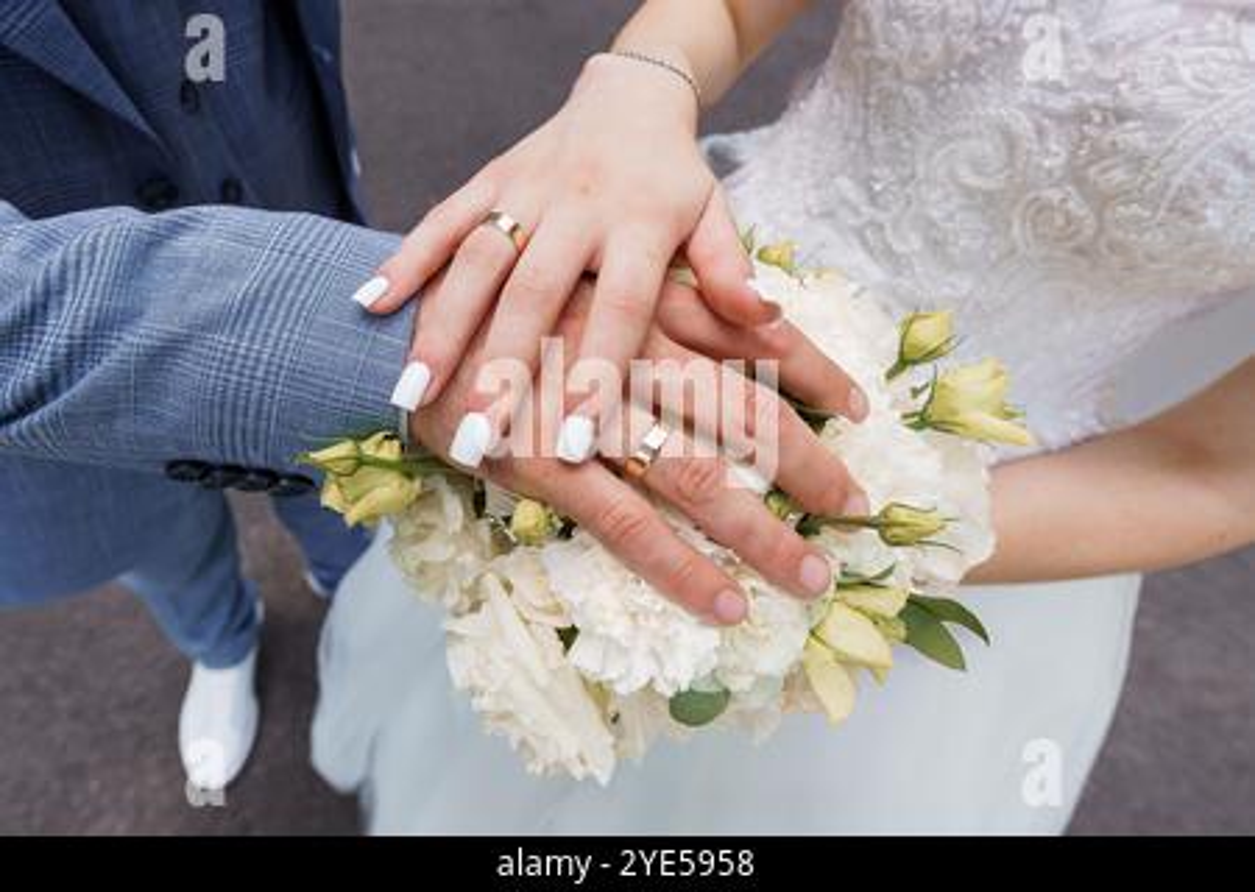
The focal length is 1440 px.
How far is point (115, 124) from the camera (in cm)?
76.8
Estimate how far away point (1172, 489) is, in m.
0.766
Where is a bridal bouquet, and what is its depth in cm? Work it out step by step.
Pixel: (648, 648)
Endpoints: (447, 648), (1027, 441)
Apparent size = sqrt((1027 - 447)**2 + (648 - 441)**2) = 616 px
Real size ~ 24.0 cm
Depth = focal length * real size / apparent size = 1440 * 24.0 / 616 = 56.1 cm
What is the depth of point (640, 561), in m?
0.552
